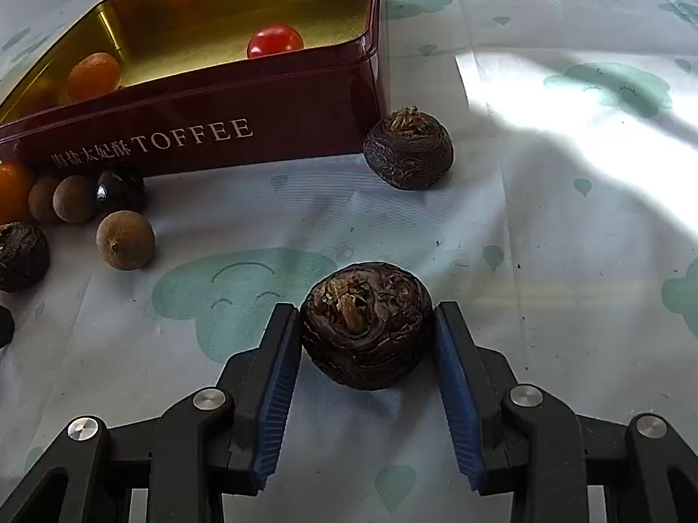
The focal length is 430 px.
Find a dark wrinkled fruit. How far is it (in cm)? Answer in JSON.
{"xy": [368, 317], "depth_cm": 10.7}
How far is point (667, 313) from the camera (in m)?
0.112
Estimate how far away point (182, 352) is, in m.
0.133
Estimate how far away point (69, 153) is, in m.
0.185
